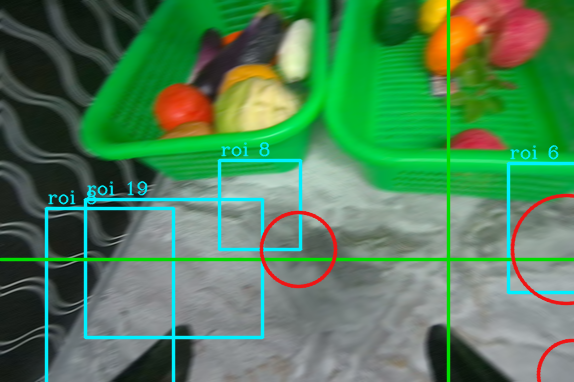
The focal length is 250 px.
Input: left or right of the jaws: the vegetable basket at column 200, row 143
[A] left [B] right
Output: A
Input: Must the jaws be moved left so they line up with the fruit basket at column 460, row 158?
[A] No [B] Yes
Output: A
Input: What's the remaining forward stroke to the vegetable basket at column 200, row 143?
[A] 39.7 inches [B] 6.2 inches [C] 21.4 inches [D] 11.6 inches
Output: B
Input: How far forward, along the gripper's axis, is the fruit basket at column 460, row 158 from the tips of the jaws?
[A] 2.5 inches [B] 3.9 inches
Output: B
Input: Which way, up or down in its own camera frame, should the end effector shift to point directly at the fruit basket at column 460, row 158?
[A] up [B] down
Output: A
